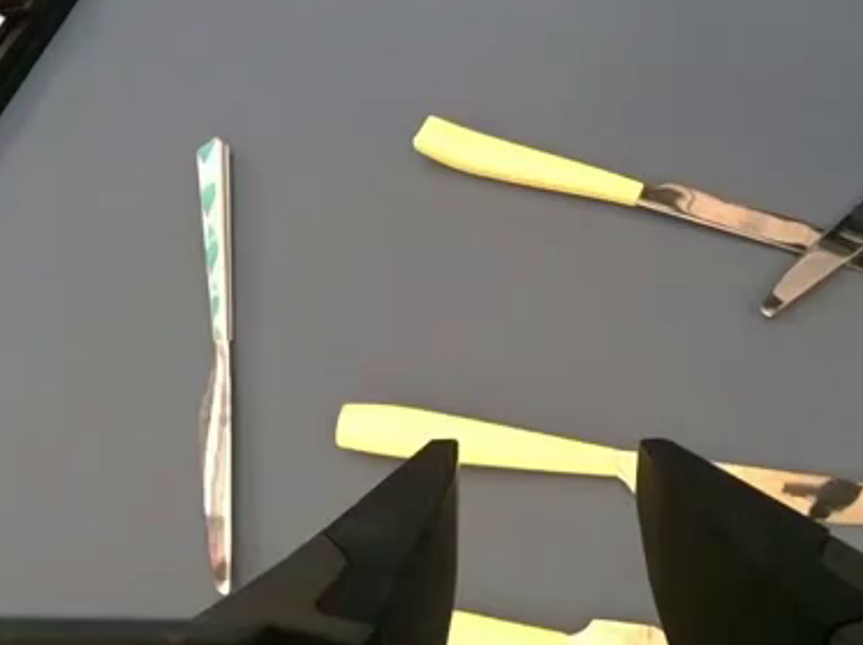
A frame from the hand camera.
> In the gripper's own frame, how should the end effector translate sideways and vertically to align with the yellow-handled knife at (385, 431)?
4.6 cm left / 7.7 cm down
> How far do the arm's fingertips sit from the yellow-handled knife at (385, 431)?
18.6 cm
